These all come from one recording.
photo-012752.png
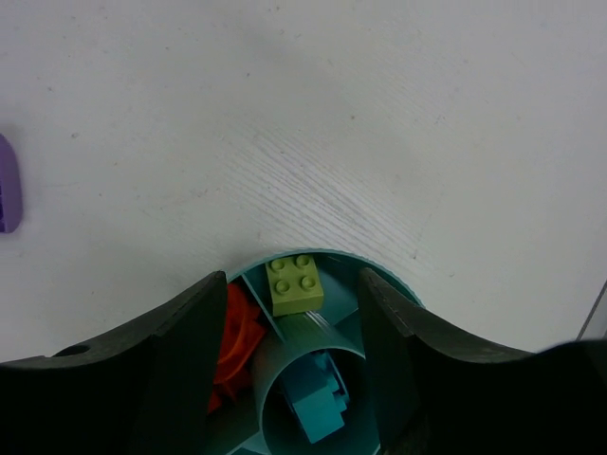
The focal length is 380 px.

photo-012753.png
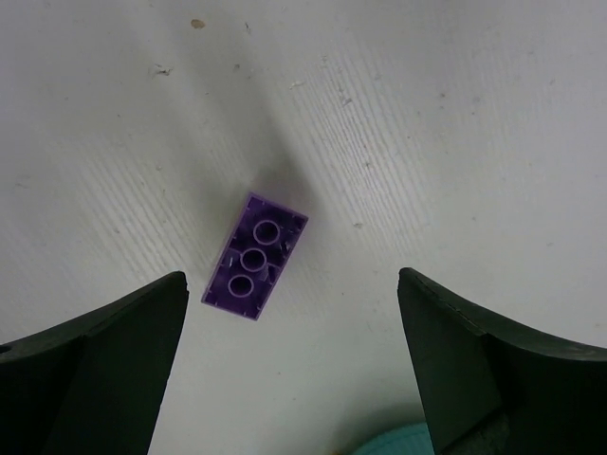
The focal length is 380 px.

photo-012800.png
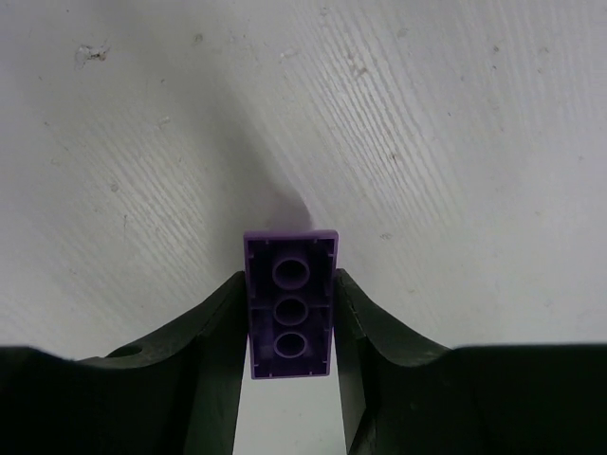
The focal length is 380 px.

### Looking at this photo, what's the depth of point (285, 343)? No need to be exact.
The scene depth at point (285, 343) is 14 centimetres.

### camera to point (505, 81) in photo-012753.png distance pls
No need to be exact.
The camera is separated from point (505, 81) in photo-012753.png by 20 centimetres.

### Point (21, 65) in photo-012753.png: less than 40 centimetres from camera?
yes

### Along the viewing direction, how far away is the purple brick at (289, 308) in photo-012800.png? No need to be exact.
The camera is separated from the purple brick at (289, 308) in photo-012800.png by 14 centimetres.

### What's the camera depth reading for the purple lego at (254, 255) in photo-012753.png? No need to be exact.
The scene depth at the purple lego at (254, 255) in photo-012753.png is 19 centimetres.

